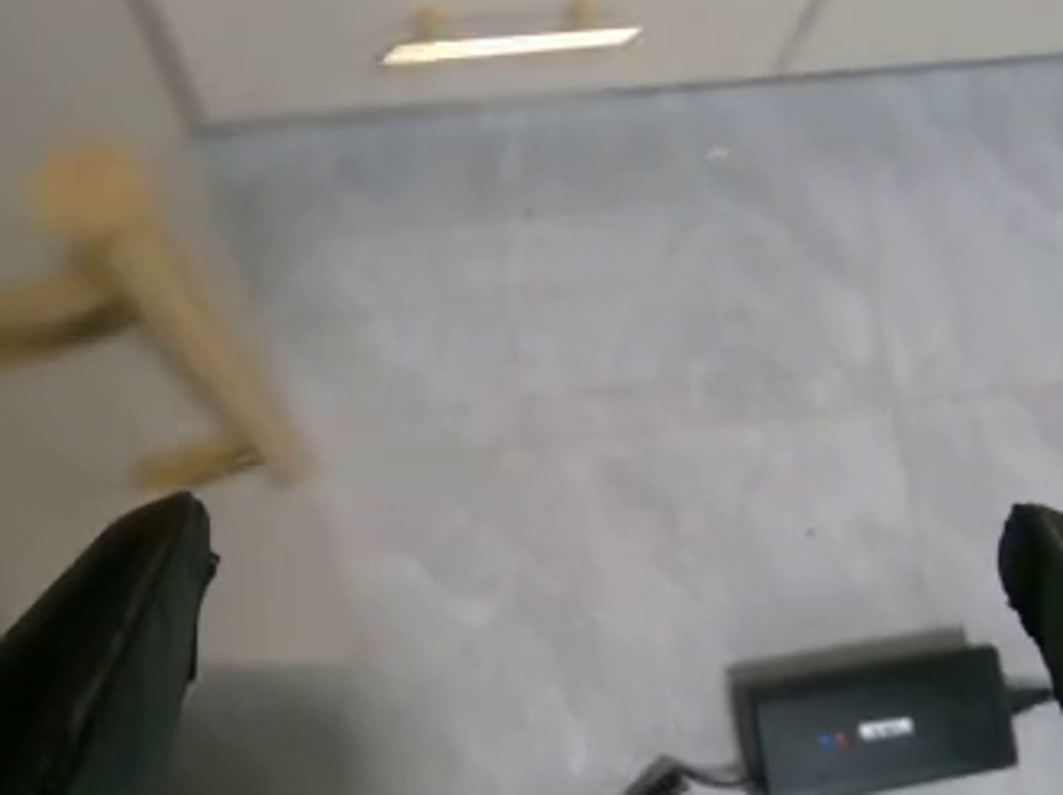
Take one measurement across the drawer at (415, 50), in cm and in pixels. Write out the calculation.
Actual size ~ 41.2 cm
Opposite edges: (176, 50), (783, 50)
Size in the image = 783 - 176 = 607 px
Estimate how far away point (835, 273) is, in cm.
86.3
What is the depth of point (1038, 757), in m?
0.87
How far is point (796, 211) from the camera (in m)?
0.86
